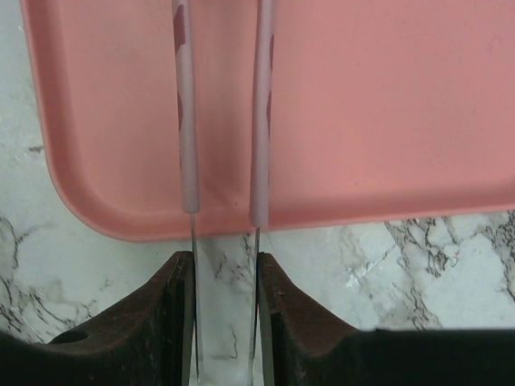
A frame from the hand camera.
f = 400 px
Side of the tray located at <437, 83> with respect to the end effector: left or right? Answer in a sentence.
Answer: Relative to my fingers, the tray located at <437, 83> is on my right.
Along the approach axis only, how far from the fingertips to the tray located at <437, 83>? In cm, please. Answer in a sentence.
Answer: Ignoring sideways offset, the tray located at <437, 83> is ahead of the fingertips along the gripper's axis by 6.5 centimetres.
